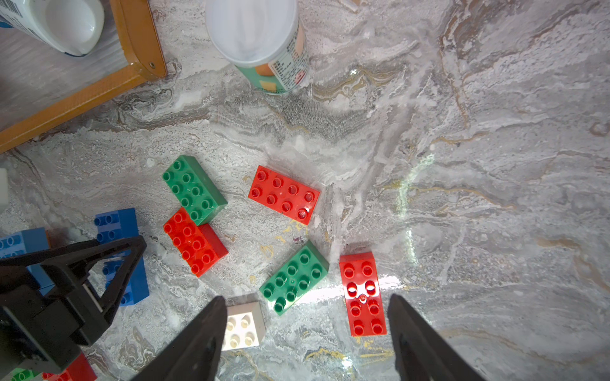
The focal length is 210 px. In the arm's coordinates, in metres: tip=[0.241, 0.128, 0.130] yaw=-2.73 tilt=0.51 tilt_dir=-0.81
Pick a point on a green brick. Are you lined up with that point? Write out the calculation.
Green brick: pixel (303, 270)
Where the gripper would land: (329, 242)
Offset right in the picture ≈ -0.023 m
Offset up in the picture ≈ -0.022 m
Picture right, in the arm's axes = (cos(yaw), sin(yaw)) = (cos(-2.73), sin(-2.73)) = (-0.916, -0.400)
Picture up, in the arm's axes = (-sin(yaw), cos(yaw)) = (0.400, -0.916)
Move = offset right · picture right + offset up · picture up = -0.023 · (-0.916, -0.400) + (-0.022) · (0.400, -0.916) = (0.012, 0.029) m
Goal = tip + move = (0.241, 0.128) + (0.012, 0.029) = (0.253, 0.157) m
Length of the move = √(0.012² + 0.029²) = 0.031 m
Lined up (within 0.02 m)? 0.031 ≥ 0.02, so no
